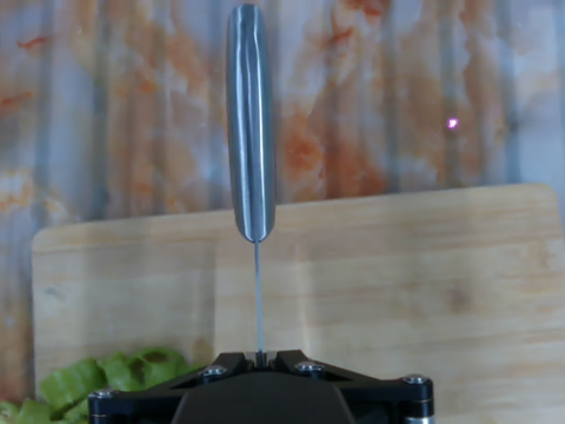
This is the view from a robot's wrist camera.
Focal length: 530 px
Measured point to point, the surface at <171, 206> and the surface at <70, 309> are 0.092 m apart.
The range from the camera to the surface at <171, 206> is 0.361 m.
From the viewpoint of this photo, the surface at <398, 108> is 0.372 m away.
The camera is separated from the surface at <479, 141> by 0.369 m.
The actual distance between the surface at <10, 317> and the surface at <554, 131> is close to 0.389 m.
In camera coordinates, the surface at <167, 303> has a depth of 0.335 m.
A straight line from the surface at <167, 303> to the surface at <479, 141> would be 0.235 m long.
